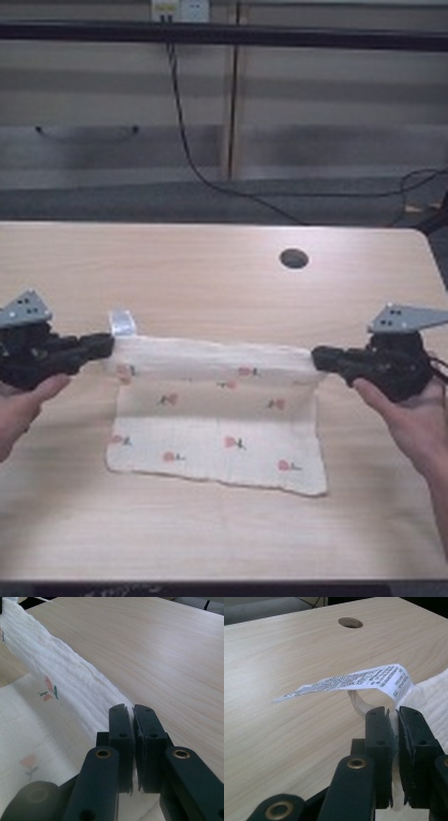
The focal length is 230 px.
Quick one: depth of the spot at [296, 787]? A rough figure will do.
Close to 20 cm.
Quick one: depth of the spot at [324, 657]? A rough figure will do.
Close to 36 cm.
Quick one: depth of the spot at [292, 661]? A rough figure will do.
Close to 34 cm.
Quick one: depth of the spot at [310, 807]? A rough figure will do.
Close to 6 cm.
Quick one: depth of the spot at [230, 657]? A rough figure will do.
Close to 34 cm.
